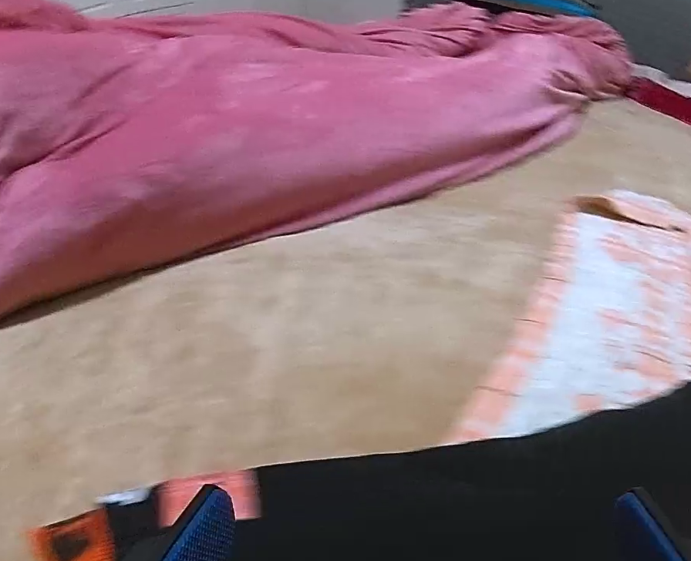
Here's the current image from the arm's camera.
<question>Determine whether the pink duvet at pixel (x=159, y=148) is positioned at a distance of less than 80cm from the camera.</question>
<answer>Yes</answer>
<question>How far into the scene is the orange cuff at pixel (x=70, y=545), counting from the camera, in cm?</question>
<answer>16.9</answer>
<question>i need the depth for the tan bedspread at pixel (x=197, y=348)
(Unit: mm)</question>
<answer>306</answer>
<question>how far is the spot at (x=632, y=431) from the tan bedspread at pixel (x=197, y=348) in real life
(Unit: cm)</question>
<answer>27.2</answer>
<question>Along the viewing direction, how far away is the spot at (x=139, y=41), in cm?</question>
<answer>46.2</answer>
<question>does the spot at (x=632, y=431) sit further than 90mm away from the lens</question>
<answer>Yes</answer>
